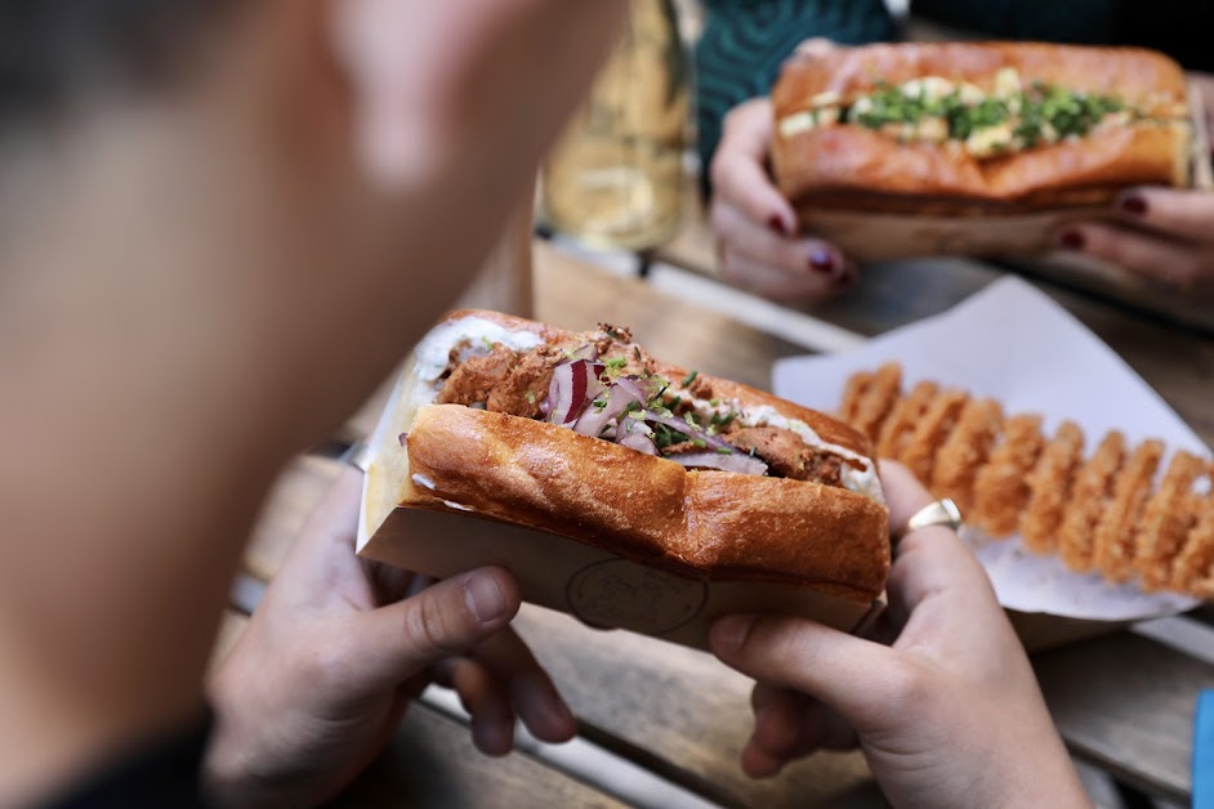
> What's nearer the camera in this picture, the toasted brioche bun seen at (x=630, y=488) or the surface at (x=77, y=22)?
The surface at (x=77, y=22).
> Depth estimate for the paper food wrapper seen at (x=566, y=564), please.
Roughly 47.3 centimeters.
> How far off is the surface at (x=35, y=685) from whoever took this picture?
Roughly 26.7 centimeters.
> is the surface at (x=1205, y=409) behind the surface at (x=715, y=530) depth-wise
Yes.
